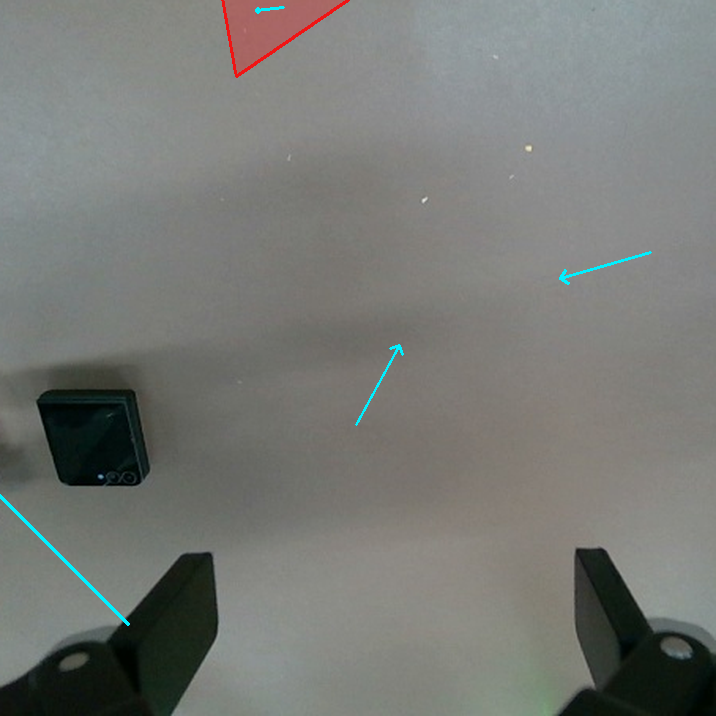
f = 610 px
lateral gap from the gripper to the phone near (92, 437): Left: 0.262 m.
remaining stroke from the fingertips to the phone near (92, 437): 0.322 m.
